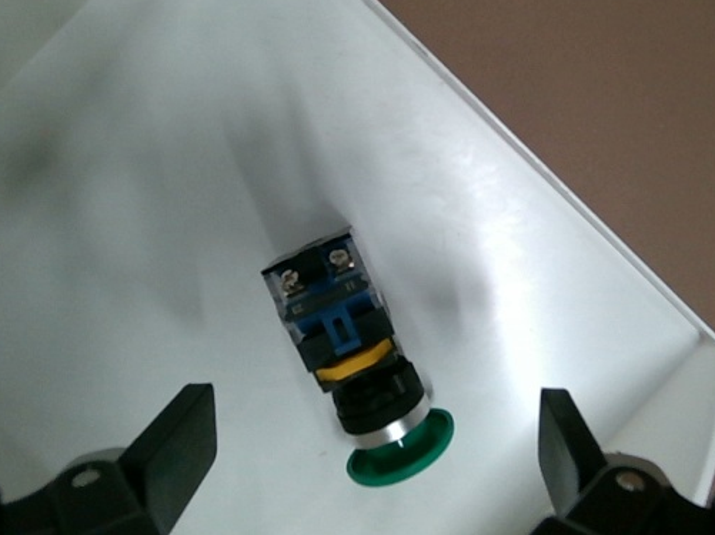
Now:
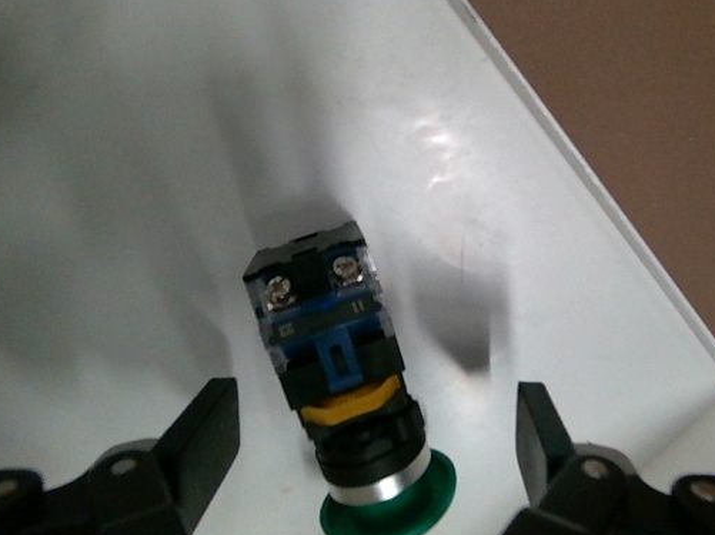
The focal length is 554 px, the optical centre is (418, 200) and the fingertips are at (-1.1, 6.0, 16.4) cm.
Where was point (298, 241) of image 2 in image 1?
[307, 245]
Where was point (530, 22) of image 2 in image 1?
[491, 46]
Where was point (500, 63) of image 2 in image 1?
[455, 87]
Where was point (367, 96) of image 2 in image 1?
[350, 125]
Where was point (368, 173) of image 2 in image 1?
[359, 186]
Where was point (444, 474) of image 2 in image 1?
[443, 422]
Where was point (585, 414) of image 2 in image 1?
[568, 371]
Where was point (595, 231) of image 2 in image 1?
[556, 213]
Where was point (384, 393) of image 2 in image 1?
[378, 352]
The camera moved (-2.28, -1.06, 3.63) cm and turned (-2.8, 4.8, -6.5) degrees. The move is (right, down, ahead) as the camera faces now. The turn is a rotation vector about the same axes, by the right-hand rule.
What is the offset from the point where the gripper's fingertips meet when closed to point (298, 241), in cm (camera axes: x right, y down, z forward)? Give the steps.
In image 1: (307, 245)
Lens distortion: small
Corrected for the turn = (307, 245) rotated by (2.8, -4.8, 6.5) degrees = (255, 203)
Parallax in x = 255 - 298 = -43 px
Pixels from centre = 255 - 418 = -163 px
Depth = (focal length * move right - pixels from centre * move ahead) / parallax = (554 * (-2.28) - (-163) * 3.63) / (-43) = (-1263.12 - (-591.69)) / (-43) = -671.43 / (-43) = 15.6 cm
Right of the camera = (x - centre x) * depth / focal length = (298 - 418) * 15.6 / 554 = -3.4 cm
Down from the camera = (y - centre y) * depth / focal length = (241 - 200) * 15.6 / 554 = 1.2 cm
Offset = (right, down, depth) - fingertips = (-3.4, 1.2, 15.6) - (-1.1, 6.0, 16.4) = (-2.3, -4.8, -0.8) cm
Between the fingers? no
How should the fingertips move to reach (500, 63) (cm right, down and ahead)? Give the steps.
In image 1: (455, 87)
Lens distortion: small
Corrected for the turn = (455, 87) rotated by (2.8, -4.8, 6.5) degrees = (423, 61)
Parallax in x = 423 - 500 = -77 px
Pixels from centre = 423 - 418 = 5 px
Depth = (focal length * move right - pixels from centre * move ahead) / parallax = (554 * (-2.28) - 5 * 3.63) / (-77) = (-1263.12 - 18.15) / (-77) = -1281.27 / (-77) = 16.6 cm
Right of the camera = (x - centre x) * depth / focal length = (500 - 418) * 16.6 / 554 = 2.5 cm
Down from the camera = (y - centre y) * depth / focal length = (63 - 200) * 16.6 / 554 = -4.1 cm
Offset = (right, down, depth) - fingertips = (2.5, -4.1, 16.6) - (-1.1, 6.0, 16.4) = (3.6, -10.1, 0.2) cm
Between the fingers? no
